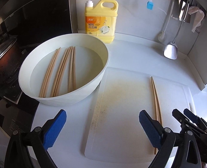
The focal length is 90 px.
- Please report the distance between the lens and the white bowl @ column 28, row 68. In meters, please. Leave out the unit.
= 0.237
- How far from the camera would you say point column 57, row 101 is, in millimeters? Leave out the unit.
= 167
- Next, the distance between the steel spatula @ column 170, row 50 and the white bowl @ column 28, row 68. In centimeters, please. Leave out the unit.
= 64.6
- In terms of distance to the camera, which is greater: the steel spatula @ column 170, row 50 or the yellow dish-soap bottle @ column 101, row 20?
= steel spatula
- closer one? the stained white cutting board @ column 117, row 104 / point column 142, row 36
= stained white cutting board @ column 117, row 104
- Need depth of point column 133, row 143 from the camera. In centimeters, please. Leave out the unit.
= 17.1
